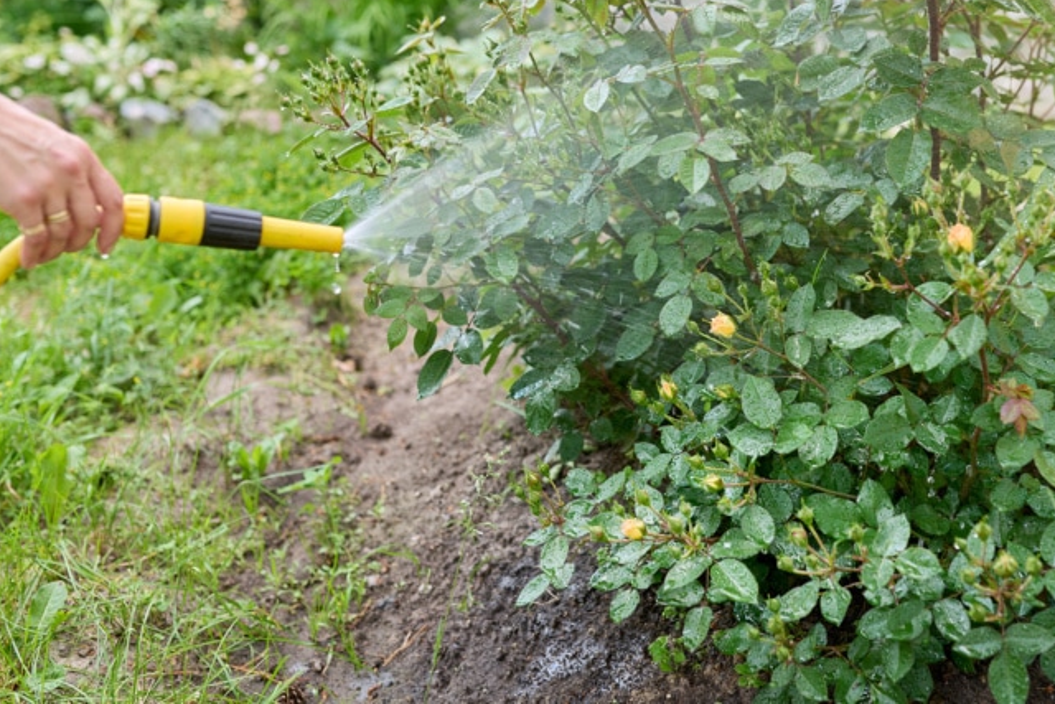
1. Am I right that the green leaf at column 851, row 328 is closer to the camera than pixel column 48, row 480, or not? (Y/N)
Y.
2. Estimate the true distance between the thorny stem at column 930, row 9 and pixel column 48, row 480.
In the real scene, the thorny stem at column 930, row 9 and pixel column 48, row 480 are separated by 87.5 cm, point to point.
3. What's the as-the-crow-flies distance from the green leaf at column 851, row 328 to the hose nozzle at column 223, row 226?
The vector from the green leaf at column 851, row 328 to the hose nozzle at column 223, row 226 has a length of 44.3 cm.
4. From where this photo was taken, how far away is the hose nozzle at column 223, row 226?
The distance from the camera to the hose nozzle at column 223, row 226 comes out to 100.5 cm.
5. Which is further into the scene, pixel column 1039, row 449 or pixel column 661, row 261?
Between pixel column 1039, row 449 and pixel column 661, row 261, the object deeper in the scene is pixel column 661, row 261.
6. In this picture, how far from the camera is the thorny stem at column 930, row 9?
The distance between the lens and the thorny stem at column 930, row 9 is 101.3 cm.
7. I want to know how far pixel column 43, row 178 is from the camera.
Pixel column 43, row 178 is at a depth of 93.7 cm.
